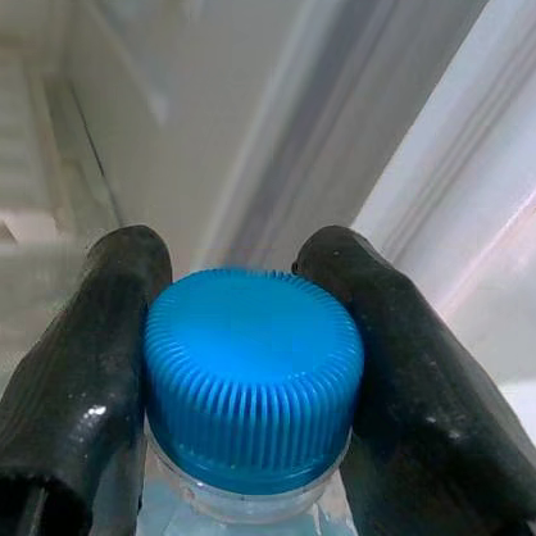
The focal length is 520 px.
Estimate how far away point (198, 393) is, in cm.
6.3
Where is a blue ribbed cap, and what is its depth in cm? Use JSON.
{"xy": [253, 375], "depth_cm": 6.3}
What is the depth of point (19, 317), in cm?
35.3
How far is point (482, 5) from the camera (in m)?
0.126
